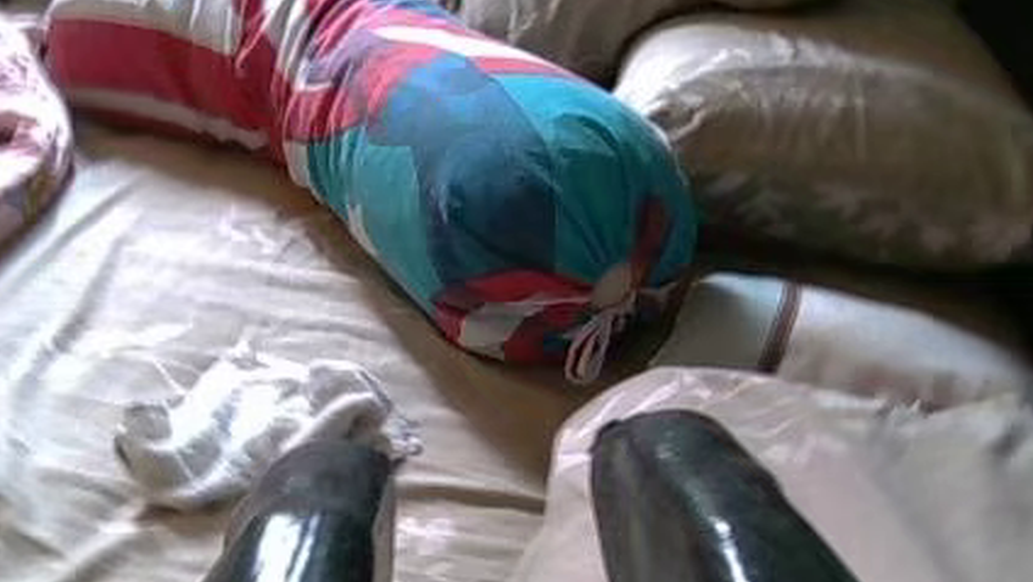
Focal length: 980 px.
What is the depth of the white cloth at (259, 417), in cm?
65.8
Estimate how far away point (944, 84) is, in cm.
81.3
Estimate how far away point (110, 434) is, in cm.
69.6
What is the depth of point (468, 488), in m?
0.66
